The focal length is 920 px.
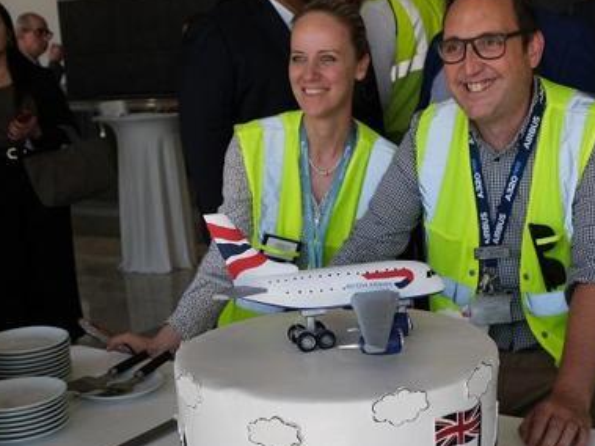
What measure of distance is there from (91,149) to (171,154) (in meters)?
2.16

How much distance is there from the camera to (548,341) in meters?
1.76

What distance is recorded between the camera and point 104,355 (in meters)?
1.81

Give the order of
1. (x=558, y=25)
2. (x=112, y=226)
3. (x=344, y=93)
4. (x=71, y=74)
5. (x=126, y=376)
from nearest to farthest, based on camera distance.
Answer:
(x=126, y=376) < (x=344, y=93) < (x=558, y=25) < (x=112, y=226) < (x=71, y=74)

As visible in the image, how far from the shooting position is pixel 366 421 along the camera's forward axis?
2.92 ft

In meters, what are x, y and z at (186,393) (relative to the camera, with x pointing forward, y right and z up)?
(1.00, -0.12, -0.19)

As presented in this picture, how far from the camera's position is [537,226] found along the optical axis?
1.73 m

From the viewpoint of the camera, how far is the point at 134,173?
611cm

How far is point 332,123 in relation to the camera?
1975 mm

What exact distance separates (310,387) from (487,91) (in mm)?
990

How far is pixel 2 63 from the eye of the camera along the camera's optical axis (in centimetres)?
394

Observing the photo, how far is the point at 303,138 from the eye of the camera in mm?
2003

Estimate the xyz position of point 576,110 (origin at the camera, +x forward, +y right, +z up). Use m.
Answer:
(1.76, 0.54, 0.22)

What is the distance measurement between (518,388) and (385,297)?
78cm

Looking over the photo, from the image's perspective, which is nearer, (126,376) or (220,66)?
(126,376)

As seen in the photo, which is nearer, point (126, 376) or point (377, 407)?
point (377, 407)

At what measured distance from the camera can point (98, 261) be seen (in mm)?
6606

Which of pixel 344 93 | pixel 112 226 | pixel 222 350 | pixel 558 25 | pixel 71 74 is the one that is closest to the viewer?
pixel 222 350

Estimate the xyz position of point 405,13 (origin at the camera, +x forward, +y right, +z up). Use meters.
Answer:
(3.18, 0.38, 0.72)

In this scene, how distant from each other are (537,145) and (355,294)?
2.71 feet

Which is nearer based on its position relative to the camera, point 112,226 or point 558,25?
point 558,25

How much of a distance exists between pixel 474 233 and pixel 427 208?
0.12 metres

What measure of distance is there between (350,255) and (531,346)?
0.41 meters
